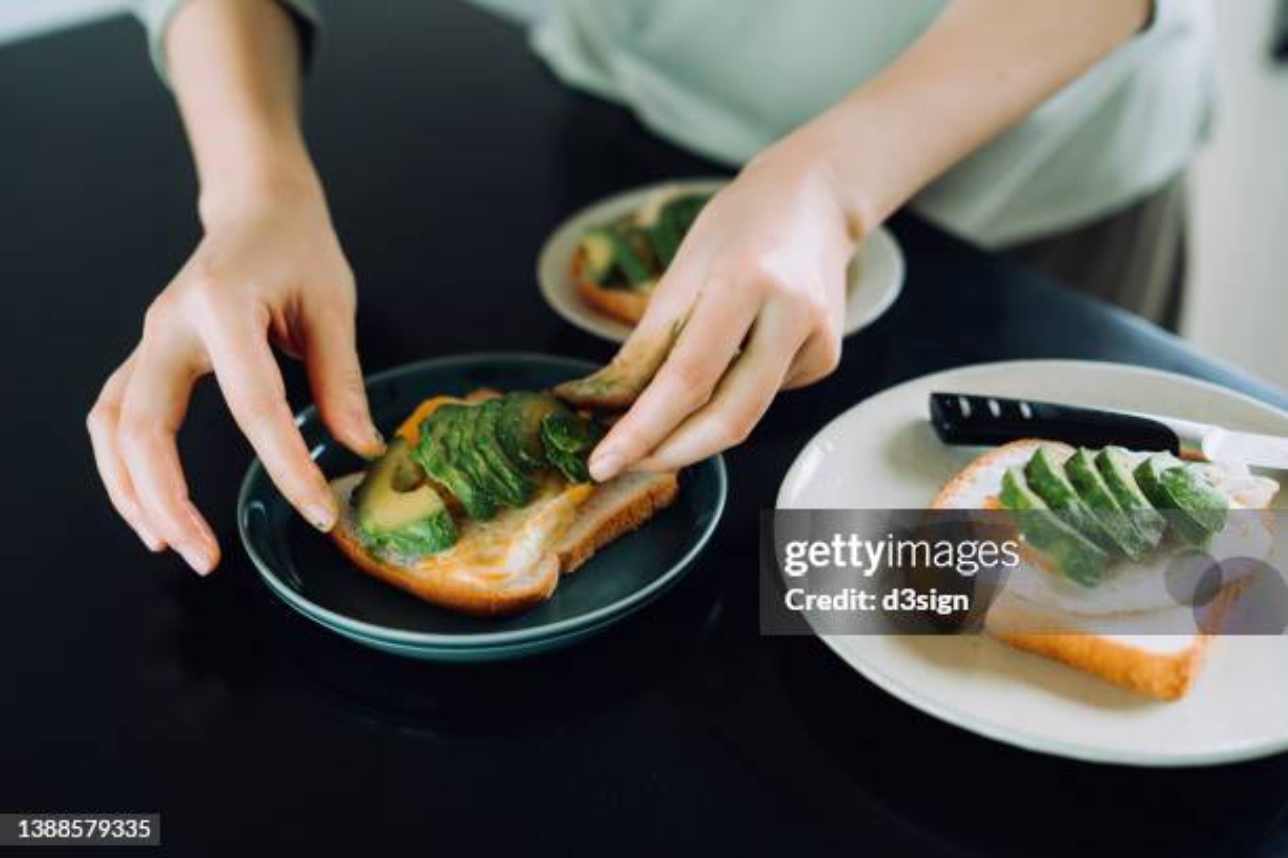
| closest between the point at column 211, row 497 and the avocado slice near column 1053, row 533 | the avocado slice near column 1053, row 533 |
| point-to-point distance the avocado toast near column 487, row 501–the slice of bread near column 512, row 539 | 19 millimetres |
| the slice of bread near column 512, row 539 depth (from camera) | 606 millimetres |
